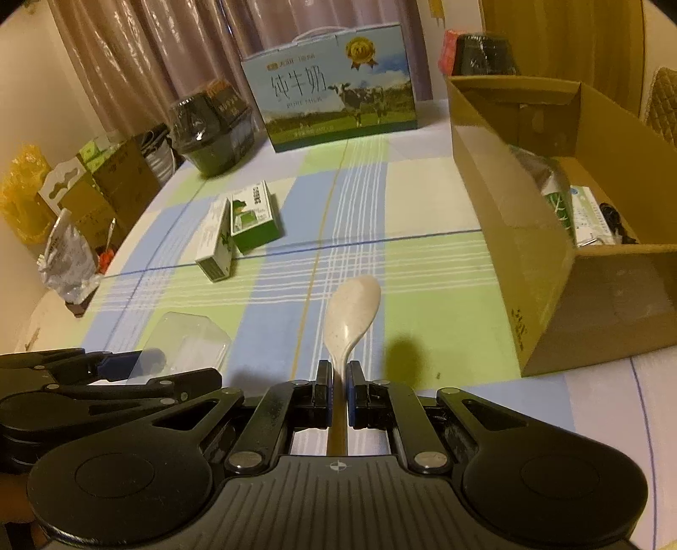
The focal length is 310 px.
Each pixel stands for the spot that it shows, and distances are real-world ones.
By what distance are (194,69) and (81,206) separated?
86.2 centimetres

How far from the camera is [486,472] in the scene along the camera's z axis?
0.050 meters

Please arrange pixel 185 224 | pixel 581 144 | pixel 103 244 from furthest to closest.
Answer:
pixel 103 244, pixel 185 224, pixel 581 144

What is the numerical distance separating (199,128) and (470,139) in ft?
1.505

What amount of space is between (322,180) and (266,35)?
3.930 feet

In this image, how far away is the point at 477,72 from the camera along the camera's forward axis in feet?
1.199

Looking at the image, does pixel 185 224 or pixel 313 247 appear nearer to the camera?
pixel 313 247

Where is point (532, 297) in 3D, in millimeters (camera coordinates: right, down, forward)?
(126, 3, 177)

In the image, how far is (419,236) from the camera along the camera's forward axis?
33.6cm

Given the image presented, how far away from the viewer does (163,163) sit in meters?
1.338

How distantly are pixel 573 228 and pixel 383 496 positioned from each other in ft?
0.951

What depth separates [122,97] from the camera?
126.7 cm

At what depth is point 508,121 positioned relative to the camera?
0.346 metres

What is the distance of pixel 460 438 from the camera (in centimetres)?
6.6

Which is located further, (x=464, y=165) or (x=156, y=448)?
(x=464, y=165)

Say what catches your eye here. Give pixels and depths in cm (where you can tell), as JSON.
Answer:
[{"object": "clear box", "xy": [186, 347]}, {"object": "open cardboard box", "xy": [508, 237], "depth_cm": 21.6}, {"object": "pale speckled spoon", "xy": [353, 309], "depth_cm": 16.2}]

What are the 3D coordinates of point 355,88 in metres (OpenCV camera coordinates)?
(0.031, -0.345, 0.455)

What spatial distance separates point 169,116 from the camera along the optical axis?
47.4cm
